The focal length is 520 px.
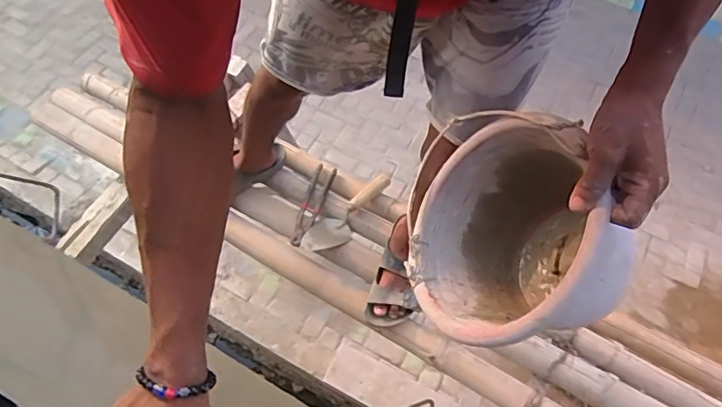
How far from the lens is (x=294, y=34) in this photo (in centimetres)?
70.0

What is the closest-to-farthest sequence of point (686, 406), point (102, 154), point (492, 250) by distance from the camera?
point (492, 250)
point (686, 406)
point (102, 154)

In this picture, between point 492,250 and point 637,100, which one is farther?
point 492,250

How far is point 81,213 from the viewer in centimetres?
123.6

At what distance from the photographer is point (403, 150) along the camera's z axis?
9.674 feet

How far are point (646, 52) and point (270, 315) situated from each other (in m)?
2.197

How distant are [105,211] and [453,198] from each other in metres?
0.935

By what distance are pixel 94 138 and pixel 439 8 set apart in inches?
41.16

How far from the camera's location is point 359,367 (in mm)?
2323

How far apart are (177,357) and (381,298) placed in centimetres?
68.5

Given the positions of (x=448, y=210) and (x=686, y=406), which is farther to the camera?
(x=686, y=406)

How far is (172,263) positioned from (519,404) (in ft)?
2.704

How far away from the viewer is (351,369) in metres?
2.323

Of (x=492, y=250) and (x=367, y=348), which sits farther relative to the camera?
(x=367, y=348)

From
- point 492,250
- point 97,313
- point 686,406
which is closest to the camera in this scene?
point 97,313

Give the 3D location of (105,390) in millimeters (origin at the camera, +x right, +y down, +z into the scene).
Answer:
(-267, 195, 539)

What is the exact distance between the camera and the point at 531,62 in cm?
60.3

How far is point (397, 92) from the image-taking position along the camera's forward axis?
0.598 meters

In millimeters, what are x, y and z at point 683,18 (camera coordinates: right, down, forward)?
(253, -145, 405)

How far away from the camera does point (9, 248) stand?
2.033 feet

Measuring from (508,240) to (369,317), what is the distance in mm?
475

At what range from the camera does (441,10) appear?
608 mm

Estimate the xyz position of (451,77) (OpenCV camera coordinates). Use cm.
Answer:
(11.6, -16.2, 66.2)
